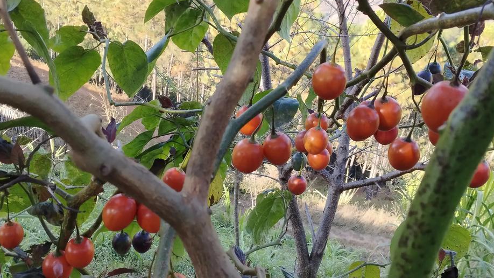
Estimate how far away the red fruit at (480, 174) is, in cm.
42.8
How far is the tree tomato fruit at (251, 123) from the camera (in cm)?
45.4
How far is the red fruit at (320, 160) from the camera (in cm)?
60.4
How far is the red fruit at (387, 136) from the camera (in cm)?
48.9
